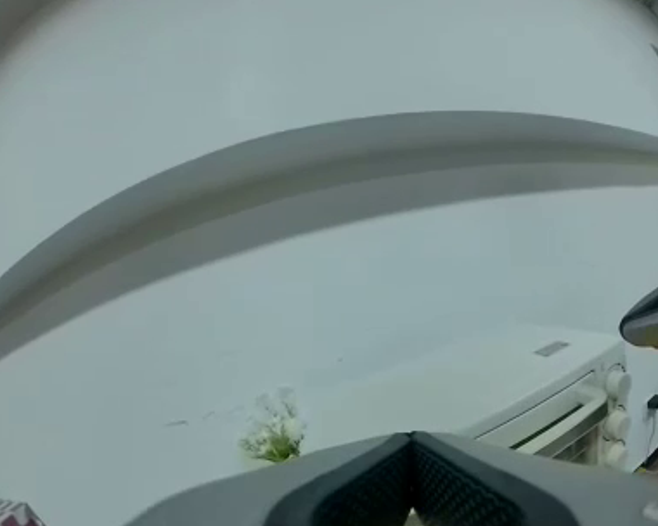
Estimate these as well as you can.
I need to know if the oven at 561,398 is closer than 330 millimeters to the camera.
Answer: Yes.
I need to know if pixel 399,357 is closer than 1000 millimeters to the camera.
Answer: Yes.
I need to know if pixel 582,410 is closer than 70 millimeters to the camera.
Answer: No.
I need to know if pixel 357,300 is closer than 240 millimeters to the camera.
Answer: No.
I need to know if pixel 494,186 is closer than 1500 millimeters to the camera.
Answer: Yes.
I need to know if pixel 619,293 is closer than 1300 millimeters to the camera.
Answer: Yes.
